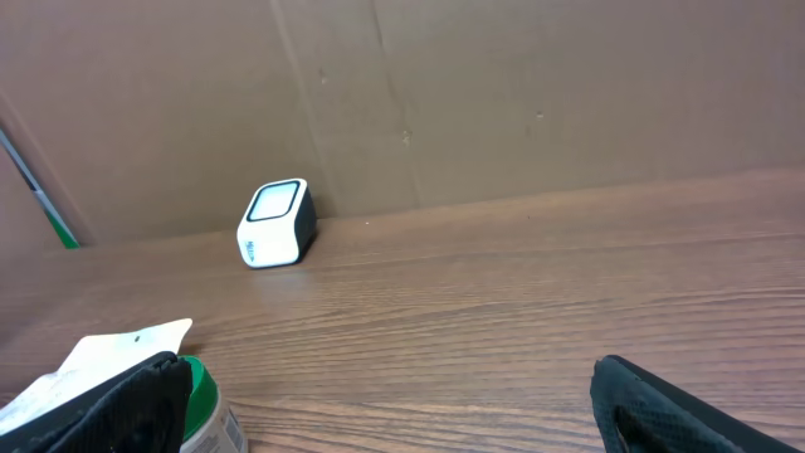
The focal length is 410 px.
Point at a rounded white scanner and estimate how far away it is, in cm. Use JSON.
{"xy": [278, 224], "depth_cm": 56.5}
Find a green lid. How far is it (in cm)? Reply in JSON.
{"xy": [203, 402], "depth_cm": 26.2}
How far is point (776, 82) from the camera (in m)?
0.47
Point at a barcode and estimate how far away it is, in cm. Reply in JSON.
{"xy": [233, 432], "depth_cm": 28.9}
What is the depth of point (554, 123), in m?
0.56
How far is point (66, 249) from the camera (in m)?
0.90
